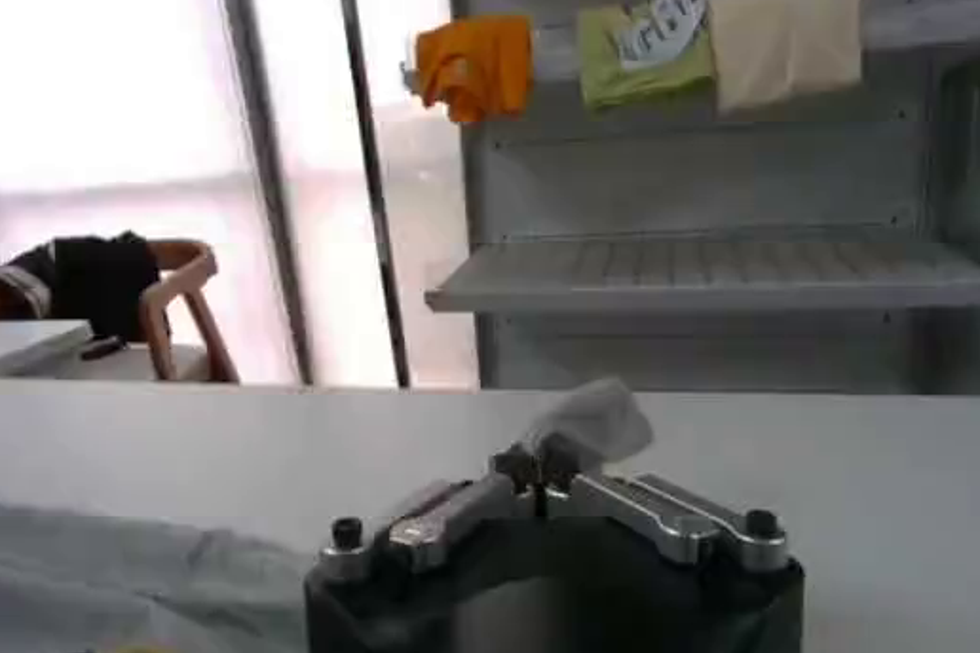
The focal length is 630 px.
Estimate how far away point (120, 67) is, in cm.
185.4
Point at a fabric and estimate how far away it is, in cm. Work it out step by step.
Position in the image: (475, 54)
Edge pixels: (419, 73), (531, 66)
Span in the image = √((531 − 419)² + (73 − 66)²) = 112 px
True span ≈ 18.1 cm
Depth = focal length × true span / span in the image = 630 × 18.1 / 112 = 101.8 cm
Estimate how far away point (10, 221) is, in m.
2.151
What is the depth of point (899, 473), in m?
0.373
